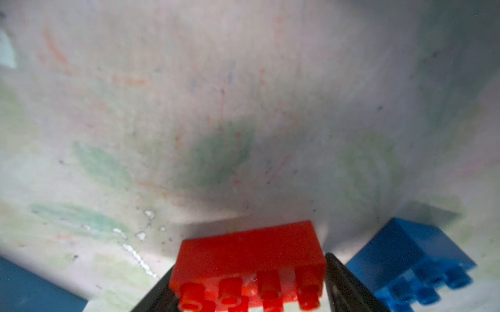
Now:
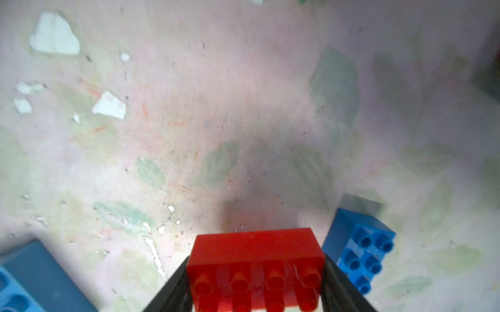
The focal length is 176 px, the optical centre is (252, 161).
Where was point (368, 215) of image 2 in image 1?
[432, 226]
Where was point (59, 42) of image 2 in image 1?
out of view
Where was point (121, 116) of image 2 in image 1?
[10, 63]
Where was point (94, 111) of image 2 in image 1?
out of view
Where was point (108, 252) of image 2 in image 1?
[76, 256]
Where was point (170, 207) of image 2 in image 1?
[148, 213]
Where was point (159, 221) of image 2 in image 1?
[135, 227]
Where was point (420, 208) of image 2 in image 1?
out of view
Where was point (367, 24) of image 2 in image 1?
out of view
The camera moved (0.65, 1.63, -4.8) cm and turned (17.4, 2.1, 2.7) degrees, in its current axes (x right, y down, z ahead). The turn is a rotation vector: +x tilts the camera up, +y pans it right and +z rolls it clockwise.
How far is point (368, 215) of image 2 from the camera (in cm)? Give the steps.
In image 1: (432, 226)
Lens distortion: small
Without the rotation = (432, 226) rotated by (-17.4, -2.1, -2.7) degrees = (452, 282)
Parallax in x = 452 - 368 = 84 px
Pixels from centre = 452 - 252 = 200 px
Depth = (focal length * move right - pixels from centre * move ahead) / parallax = (176 * 0.65 - 200 * (-4.8)) / 84 = (114.4 - (-960)) / 84 = 1074.4 / 84 = 12.8 cm
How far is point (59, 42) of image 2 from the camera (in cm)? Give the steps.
In image 1: out of view, so can't triangulate
Depth ~ 8.5 cm
